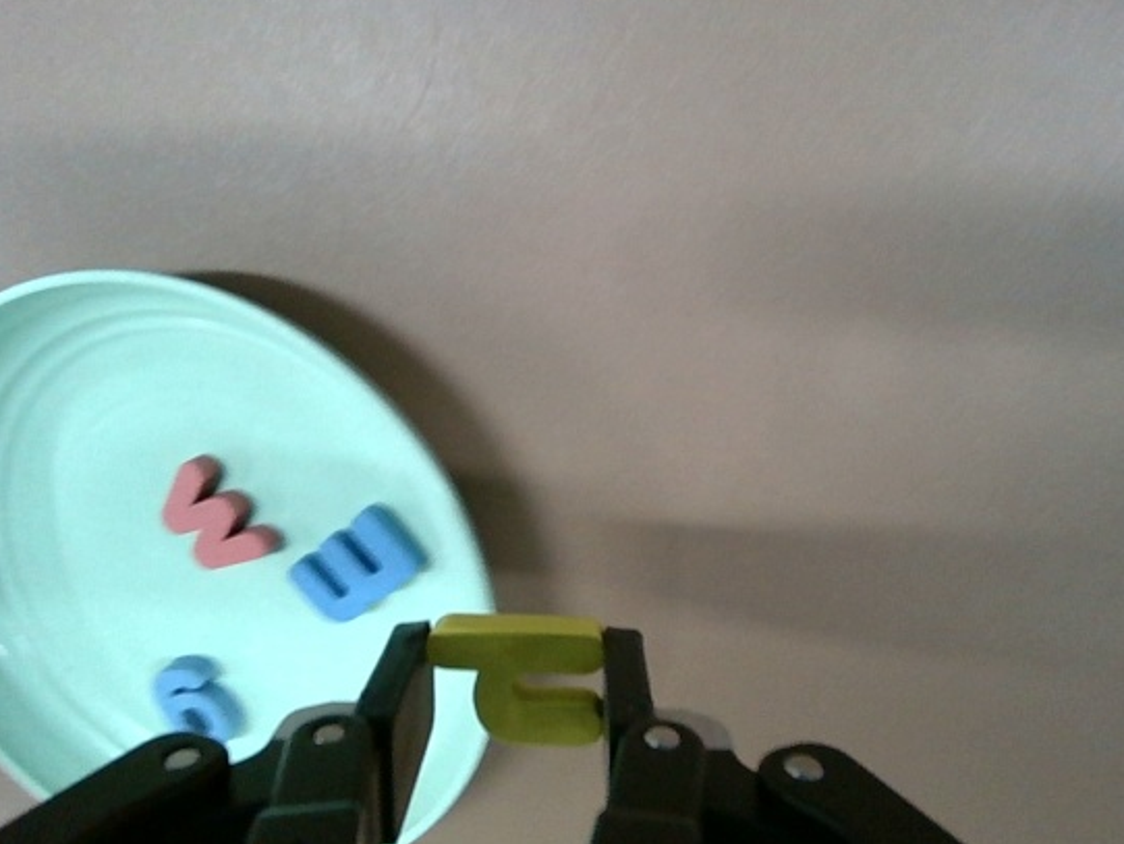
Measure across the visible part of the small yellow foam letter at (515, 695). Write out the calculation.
True size ~ 2.4 cm
Opposite edges: (515, 614), (515, 743)
Size in the image = 743 - 614 = 129 px
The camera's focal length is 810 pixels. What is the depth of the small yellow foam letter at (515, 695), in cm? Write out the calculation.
Distance = focal length * true size / size in the image = 810 * 2.4 / 129 = 15.1 cm
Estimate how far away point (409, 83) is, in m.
0.205
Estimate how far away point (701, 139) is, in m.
0.195
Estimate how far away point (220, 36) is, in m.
0.211
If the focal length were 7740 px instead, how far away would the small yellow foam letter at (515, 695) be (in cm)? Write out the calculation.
Distance = focal length * true size / size in the image = 7740 * 2.4 / 129 = 144.0 cm
